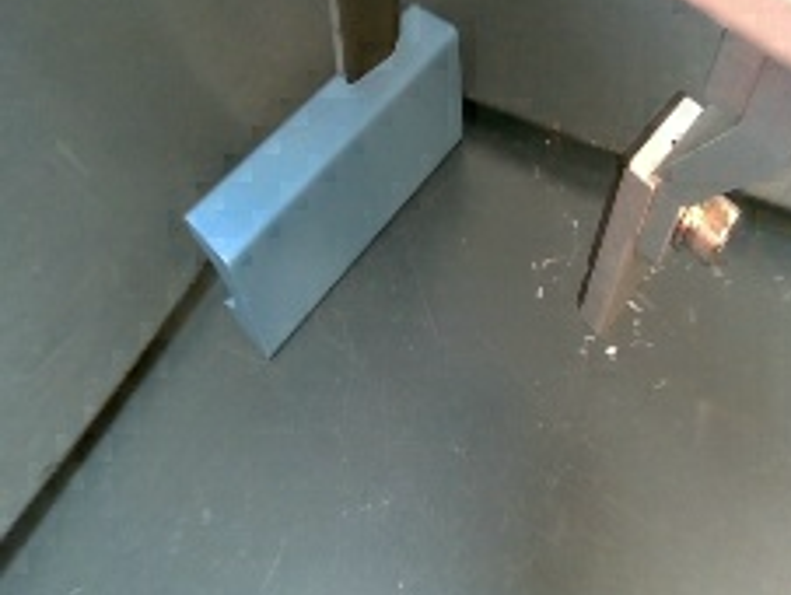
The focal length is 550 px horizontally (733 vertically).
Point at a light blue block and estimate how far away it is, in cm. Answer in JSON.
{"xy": [285, 225], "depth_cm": 16.4}
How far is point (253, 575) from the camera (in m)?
0.15
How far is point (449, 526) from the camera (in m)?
0.15
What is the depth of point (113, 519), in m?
0.16
